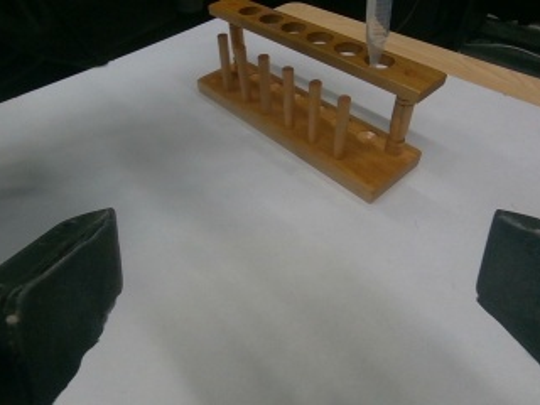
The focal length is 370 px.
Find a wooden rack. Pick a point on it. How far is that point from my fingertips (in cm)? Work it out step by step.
Where the fingertips would meet: at (290, 223), depth ≈ 11.2 cm
Wooden rack: at (365, 156), depth ≈ 30.8 cm
Ahead = object depth - fingertip depth = 30.8 - 11.2 = 19.6 cm
Right of the fingertips ≈ 7.9 cm
Down from the fingertips ≈ -4.5 cm
Straight-line distance = √(ahead² + right² + down²) = √(19.6² + 7.9² + (-4.5)²) = 21.6 cm
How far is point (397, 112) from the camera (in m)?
0.278
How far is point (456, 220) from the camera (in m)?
0.277
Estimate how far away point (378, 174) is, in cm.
29.3
